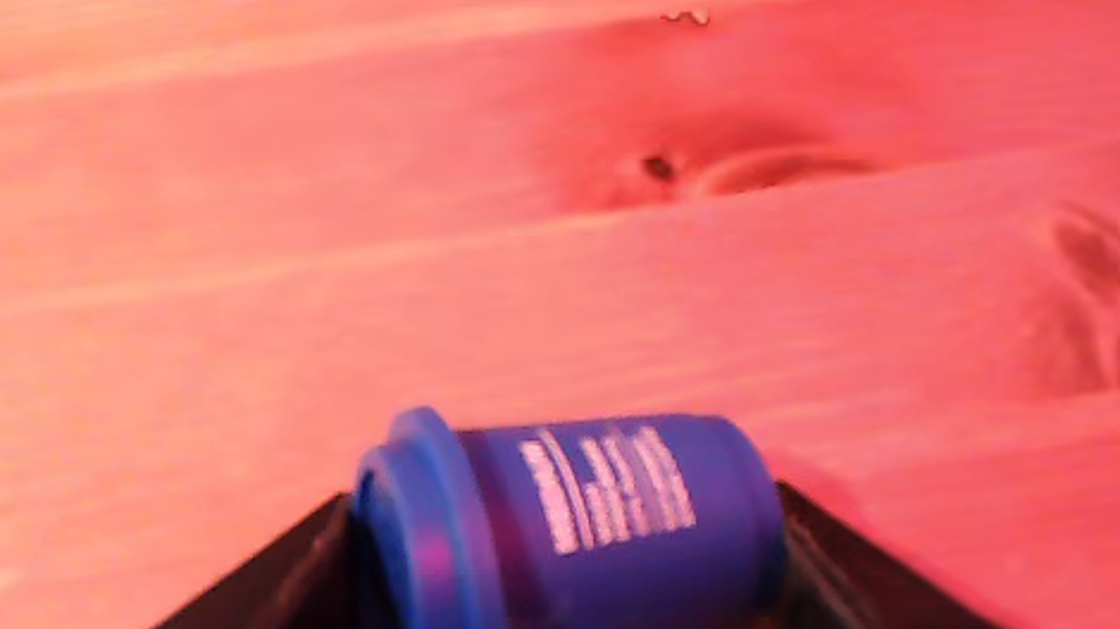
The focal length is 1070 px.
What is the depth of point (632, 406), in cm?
15.1
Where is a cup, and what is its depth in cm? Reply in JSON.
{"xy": [542, 561], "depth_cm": 10.7}
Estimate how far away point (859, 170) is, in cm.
17.9
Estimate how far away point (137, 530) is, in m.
0.139
